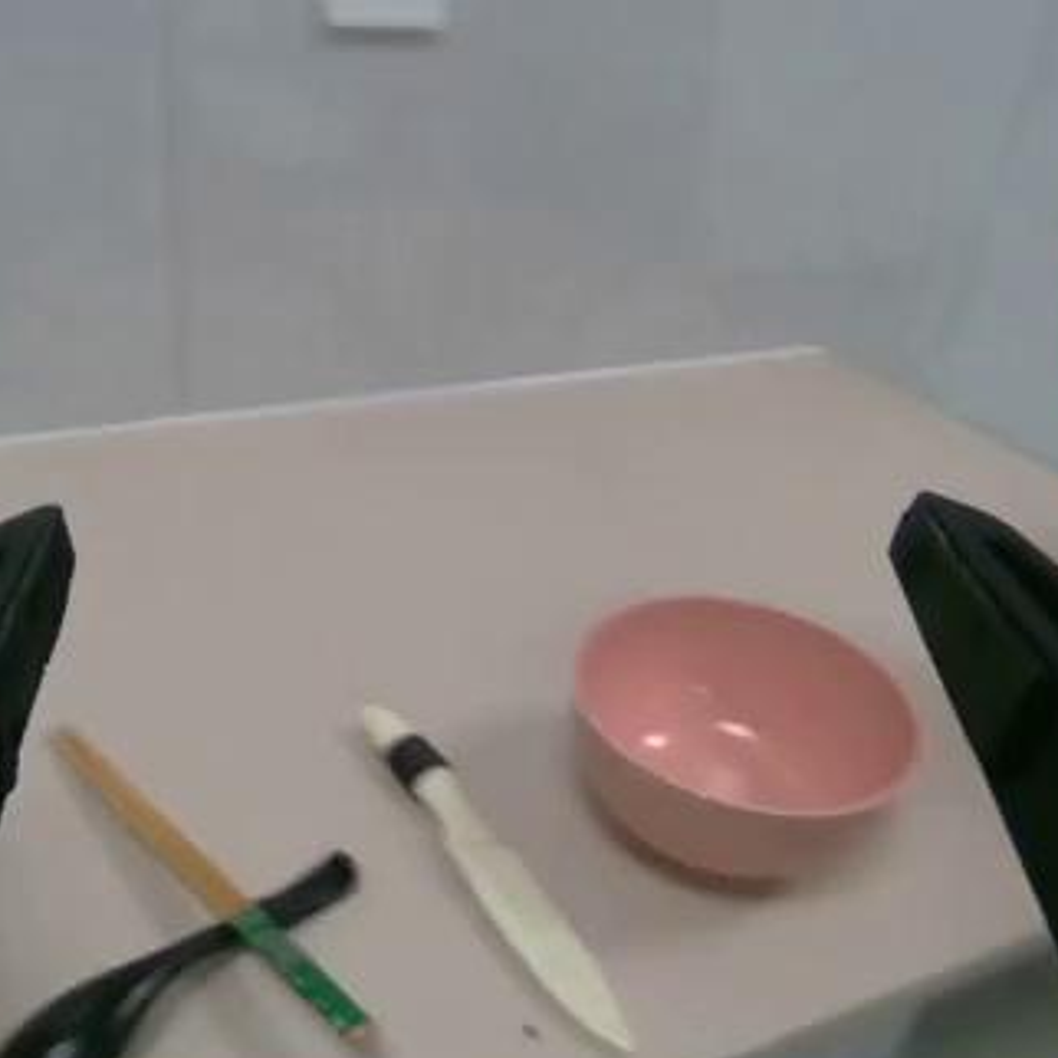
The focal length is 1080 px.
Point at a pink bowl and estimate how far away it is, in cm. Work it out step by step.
Pixel: (750, 737)
Endpoints: (579, 739), (915, 739)
Apparent span = 915 − 579 = 336 px
Real span ≈ 14.5 cm
Depth = focal length × real span / apparent span = 1080 × 14.5 / 336 = 46.6 cm
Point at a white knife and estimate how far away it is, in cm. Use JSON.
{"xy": [524, 915], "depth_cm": 42.8}
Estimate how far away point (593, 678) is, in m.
0.481
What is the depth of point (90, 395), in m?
0.770
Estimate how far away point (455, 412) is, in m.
0.866
